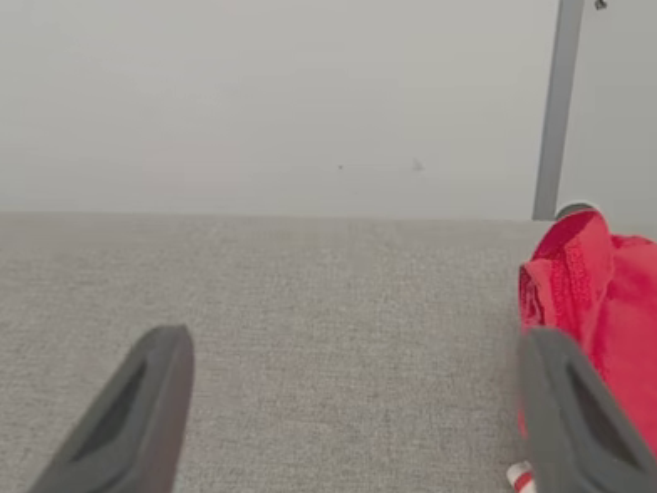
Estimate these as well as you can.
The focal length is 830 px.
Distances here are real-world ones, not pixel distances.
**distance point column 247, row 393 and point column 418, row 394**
Straight line: 6.7 centimeters.

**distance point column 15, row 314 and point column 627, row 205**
Straight line: 56.4 centimeters.

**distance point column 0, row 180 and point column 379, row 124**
Straight line: 32.3 centimeters.

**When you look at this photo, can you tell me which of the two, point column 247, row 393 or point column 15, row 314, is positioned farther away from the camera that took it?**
Point column 15, row 314, by depth.

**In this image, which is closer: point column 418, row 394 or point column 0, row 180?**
That's point column 418, row 394.

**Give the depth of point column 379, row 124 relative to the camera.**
Maybe 67.6 centimeters.

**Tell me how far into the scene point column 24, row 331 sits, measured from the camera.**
The depth is 36.2 centimeters.

